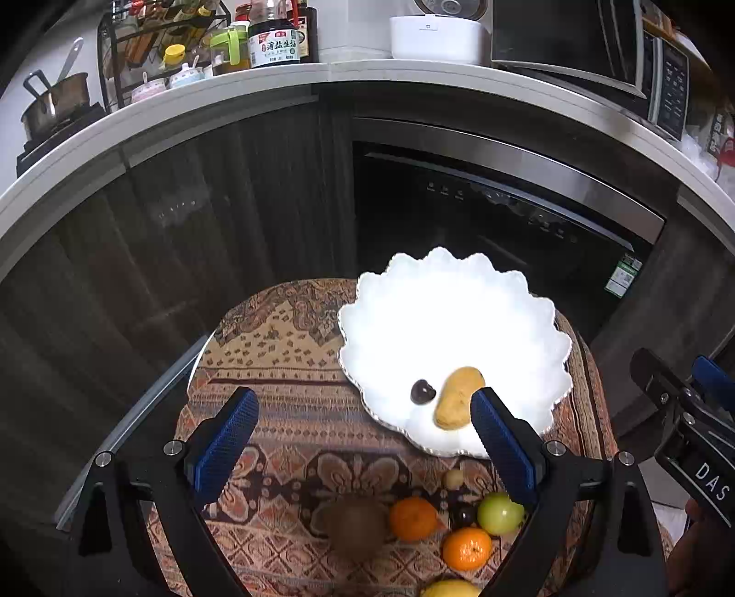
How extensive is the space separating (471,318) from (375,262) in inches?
13.95

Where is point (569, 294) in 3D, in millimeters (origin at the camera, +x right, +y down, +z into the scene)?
(390, -32, 432)

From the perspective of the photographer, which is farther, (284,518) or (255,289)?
(255,289)

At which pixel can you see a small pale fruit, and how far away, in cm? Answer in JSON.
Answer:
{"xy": [453, 479], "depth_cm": 23.6}

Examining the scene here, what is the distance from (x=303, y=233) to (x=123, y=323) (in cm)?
39.4

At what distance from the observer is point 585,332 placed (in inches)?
17.71

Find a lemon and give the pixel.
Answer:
(451,588)

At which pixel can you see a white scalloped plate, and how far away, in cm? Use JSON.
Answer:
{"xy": [449, 318], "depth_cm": 38.5}

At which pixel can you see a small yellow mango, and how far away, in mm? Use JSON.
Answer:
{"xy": [457, 399], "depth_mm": 274}

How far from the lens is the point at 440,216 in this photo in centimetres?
50.3

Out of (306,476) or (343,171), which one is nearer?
(306,476)

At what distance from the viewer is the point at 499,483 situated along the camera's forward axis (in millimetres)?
241

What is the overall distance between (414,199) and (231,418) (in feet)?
1.690

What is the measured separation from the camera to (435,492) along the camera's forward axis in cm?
24.3

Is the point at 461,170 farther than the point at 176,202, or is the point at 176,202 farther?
the point at 461,170

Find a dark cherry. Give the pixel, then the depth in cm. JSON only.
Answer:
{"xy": [422, 391], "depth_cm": 29.8}

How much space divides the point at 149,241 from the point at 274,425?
0.293 meters

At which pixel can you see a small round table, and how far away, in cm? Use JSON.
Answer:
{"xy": [275, 349], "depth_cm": 36.8}

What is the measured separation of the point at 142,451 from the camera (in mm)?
361

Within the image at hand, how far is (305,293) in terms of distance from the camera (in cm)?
44.0

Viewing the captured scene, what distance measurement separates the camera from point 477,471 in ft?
0.831

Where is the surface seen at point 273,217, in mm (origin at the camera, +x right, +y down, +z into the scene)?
(-166, -171, 477)

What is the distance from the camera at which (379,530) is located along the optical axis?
0.627 feet
